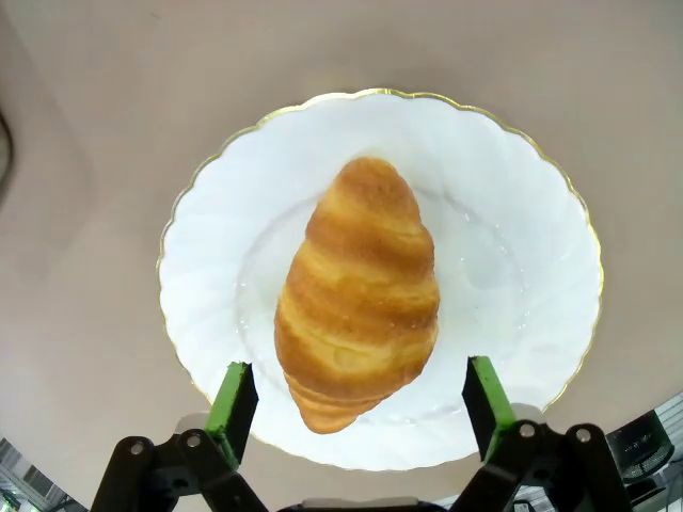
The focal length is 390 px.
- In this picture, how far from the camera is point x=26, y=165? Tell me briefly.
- About 171 mm from the camera.
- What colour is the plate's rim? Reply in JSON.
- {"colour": "gold"}
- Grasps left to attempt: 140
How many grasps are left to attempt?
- There are 140 grasps left to attempt.
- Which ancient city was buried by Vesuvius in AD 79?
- Pompeii
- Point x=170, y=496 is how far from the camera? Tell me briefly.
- The camera is 90 mm from point x=170, y=496.
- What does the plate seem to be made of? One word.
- Porcelain
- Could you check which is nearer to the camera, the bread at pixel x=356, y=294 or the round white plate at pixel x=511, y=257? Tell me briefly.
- It's the bread.
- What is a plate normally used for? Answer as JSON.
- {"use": "serving food"}
